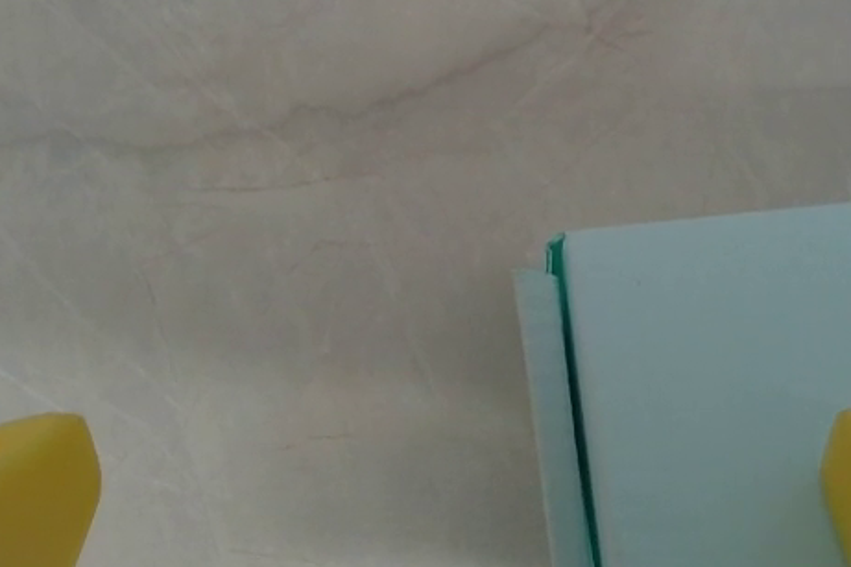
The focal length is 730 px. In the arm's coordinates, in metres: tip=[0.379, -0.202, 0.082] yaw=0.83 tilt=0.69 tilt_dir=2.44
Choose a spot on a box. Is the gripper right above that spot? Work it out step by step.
Box: at (796, 398)
Going straight down, the gripper lands at: (466, 411)
Gap right in the image: about 0.046 m
Gap up in the image: about 0.006 m
Image right, in the arm's axes = (cos(yaw), sin(yaw)) = (cos(0.83), sin(0.83)) = (0.675, 0.738)
Image up, in the arm's axes = (-sin(yaw), cos(yaw)) = (-0.738, 0.675)
Move = gap right * image right + gap up * image up = 0.046 * (0.675, 0.738) + 0.006 * (-0.738, 0.675) = (0.027, 0.038) m
Goal = tip + move = (0.379, -0.202) + (0.027, 0.038) = (0.406, -0.164) m
Length of the move = sqrt(0.027^2 + 0.038^2) = 0.047 m
Lined up (within 0.02 m)? 0.047 >= 0.02, so no
